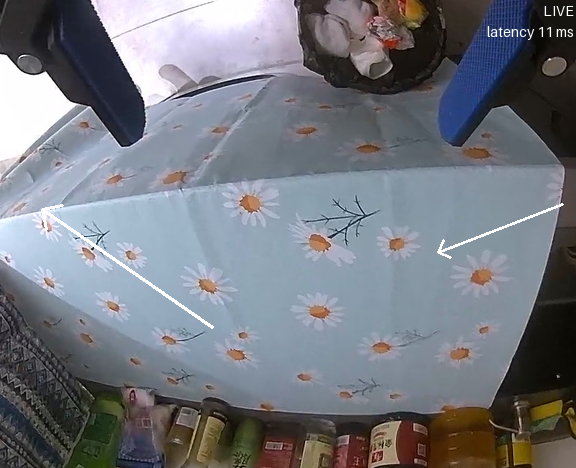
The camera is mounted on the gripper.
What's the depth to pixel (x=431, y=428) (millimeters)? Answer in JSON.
{"result_mm": 510}

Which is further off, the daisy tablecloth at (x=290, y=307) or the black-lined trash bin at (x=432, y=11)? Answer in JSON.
{"result": "black-lined trash bin"}

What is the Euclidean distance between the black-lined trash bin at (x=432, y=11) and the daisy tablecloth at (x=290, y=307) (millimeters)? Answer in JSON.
{"result_mm": 511}

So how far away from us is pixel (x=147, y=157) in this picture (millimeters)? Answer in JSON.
{"result_mm": 450}

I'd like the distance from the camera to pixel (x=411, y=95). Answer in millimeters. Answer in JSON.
{"result_mm": 506}

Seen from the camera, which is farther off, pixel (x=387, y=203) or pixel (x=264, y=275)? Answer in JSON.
{"result": "pixel (x=264, y=275)"}

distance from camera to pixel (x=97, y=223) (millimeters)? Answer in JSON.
{"result_mm": 396}

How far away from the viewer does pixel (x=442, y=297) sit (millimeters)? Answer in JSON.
{"result_mm": 365}

